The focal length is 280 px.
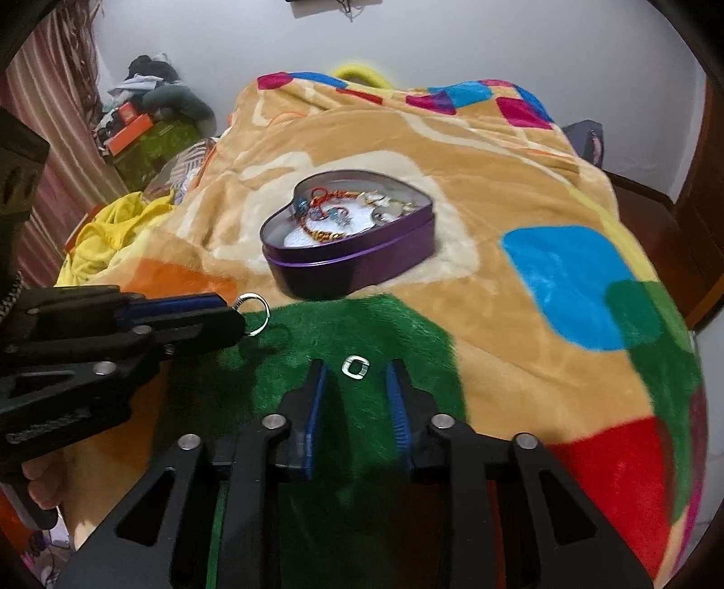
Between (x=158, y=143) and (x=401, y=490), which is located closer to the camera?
(x=401, y=490)

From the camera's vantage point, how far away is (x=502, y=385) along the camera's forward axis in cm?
9.7

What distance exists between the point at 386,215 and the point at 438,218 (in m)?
0.044

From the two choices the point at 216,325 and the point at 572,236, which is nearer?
the point at 216,325

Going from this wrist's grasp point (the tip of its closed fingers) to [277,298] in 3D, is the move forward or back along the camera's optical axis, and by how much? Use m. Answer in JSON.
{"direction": "forward", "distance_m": 0.034}

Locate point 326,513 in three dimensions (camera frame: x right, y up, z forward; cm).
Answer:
(-1.0, -8.2, 8.4)

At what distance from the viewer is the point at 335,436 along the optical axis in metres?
0.106

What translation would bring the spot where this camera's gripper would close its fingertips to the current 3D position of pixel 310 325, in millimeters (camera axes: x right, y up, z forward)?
(-23, 23, 15)

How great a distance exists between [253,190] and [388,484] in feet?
0.865

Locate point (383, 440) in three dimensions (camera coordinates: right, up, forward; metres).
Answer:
(0.012, -0.056, 0.101)

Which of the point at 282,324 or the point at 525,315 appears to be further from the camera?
the point at 282,324

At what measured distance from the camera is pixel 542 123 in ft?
1.268

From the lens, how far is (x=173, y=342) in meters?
0.089

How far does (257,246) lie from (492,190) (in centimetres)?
18.6

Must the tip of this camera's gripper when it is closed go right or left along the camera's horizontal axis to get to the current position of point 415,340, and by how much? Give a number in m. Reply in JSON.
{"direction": "right", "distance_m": 0.026}

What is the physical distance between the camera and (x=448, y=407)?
10.1cm

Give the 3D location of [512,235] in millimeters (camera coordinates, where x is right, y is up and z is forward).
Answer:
(105, 42, 160)

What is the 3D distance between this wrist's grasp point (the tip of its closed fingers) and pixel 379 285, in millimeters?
52

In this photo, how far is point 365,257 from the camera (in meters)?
0.140

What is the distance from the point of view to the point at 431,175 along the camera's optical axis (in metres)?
0.217

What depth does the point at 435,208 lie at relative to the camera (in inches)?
7.41

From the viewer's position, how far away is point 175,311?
113mm

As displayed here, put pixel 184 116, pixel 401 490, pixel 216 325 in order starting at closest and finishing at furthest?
pixel 401 490 → pixel 216 325 → pixel 184 116

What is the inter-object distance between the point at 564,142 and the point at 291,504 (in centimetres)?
64.4

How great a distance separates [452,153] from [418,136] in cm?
4.1

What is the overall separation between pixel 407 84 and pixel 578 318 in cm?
136.3

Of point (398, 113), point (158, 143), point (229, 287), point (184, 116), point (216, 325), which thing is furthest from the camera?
point (184, 116)
